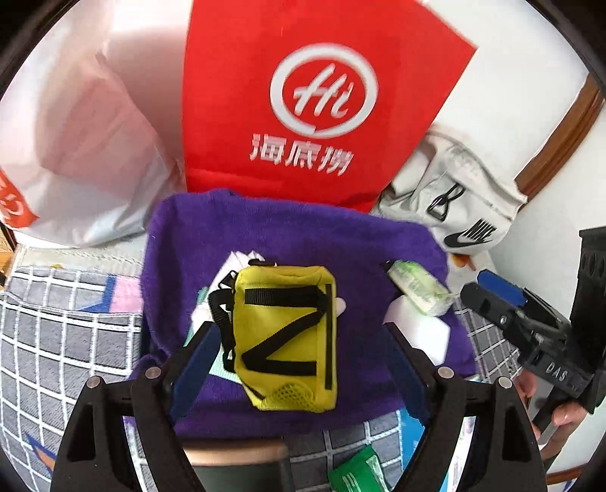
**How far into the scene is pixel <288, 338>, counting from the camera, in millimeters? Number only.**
151

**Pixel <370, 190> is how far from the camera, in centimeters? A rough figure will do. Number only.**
25

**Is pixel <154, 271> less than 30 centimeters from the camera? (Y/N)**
Y

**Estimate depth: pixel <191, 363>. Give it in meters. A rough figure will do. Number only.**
0.08

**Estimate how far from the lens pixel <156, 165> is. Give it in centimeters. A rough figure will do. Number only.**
19

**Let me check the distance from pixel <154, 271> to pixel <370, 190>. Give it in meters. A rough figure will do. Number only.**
0.24

